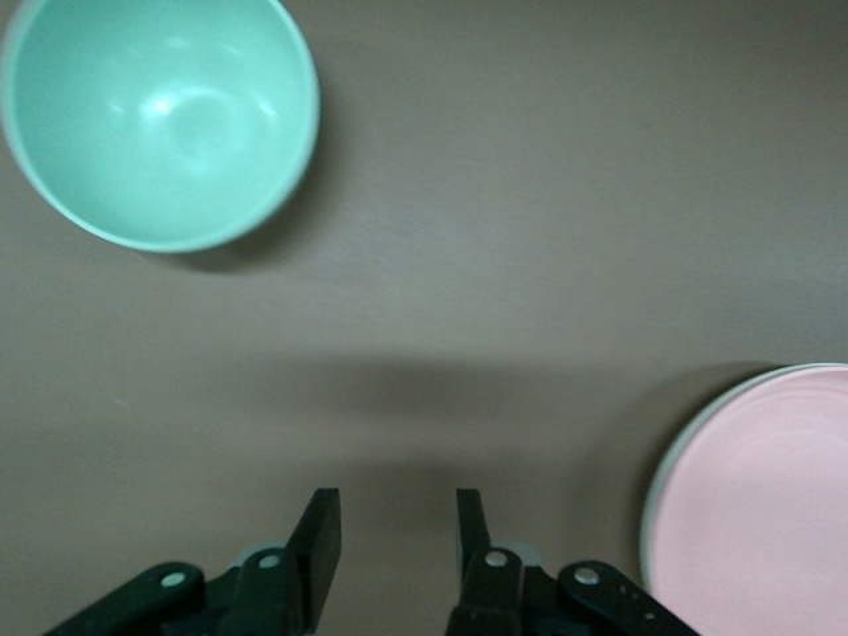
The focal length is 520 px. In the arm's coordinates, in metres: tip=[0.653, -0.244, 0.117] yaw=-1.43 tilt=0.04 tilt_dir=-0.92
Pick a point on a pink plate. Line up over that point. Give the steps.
Pink plate: pixel (746, 517)
Spot straight below the gripper: (402, 419)
Gap right in the image ≈ 0.195 m
Gap up in the image ≈ -0.061 m
Image right, in the arm's axes = (cos(yaw), sin(yaw)) = (cos(-1.43), sin(-1.43)) = (0.140, -0.990)
Image up, in the arm's axes = (-sin(yaw), cos(yaw)) = (0.990, 0.140)
Move = gap right × image right + gap up × image up = 0.195 × (0.140, -0.990) + (-0.061) × (0.990, 0.140) = (-0.033, -0.202) m
Target = tip + move = (0.653, -0.244) + (-0.033, -0.202) = (0.620, -0.446) m
Length of the move = √((-0.033)² + (-0.202)²) = 0.205 m
Lined up before the move (within 0.02 m)? 0.205 ≥ 0.02, so no
